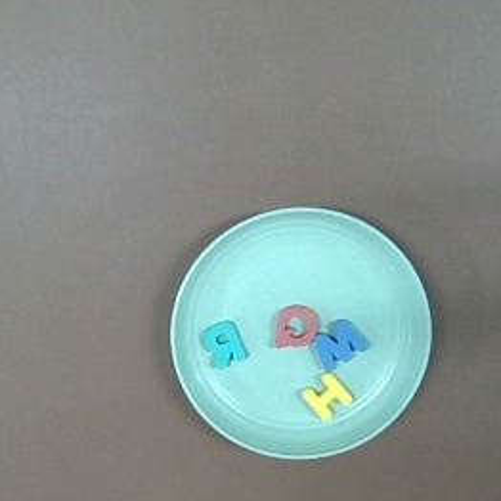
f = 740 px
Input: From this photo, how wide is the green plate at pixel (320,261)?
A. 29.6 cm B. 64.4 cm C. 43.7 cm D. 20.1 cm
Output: D.
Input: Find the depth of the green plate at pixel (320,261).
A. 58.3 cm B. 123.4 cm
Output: A.
